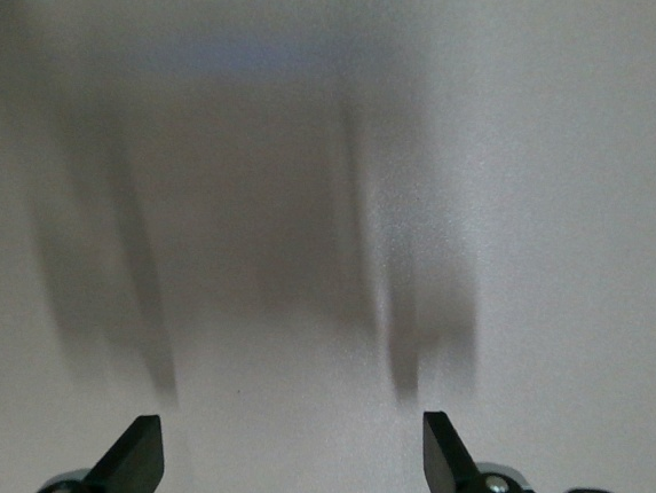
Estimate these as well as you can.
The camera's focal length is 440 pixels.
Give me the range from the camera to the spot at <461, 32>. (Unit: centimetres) 14 centimetres
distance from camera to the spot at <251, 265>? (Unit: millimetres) 154 millimetres
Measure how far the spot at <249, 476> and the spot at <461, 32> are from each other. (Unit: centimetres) 18 centimetres
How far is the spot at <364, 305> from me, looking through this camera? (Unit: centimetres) 16 centimetres
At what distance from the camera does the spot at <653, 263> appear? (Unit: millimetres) 149 millimetres
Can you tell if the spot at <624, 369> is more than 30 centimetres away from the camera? nope
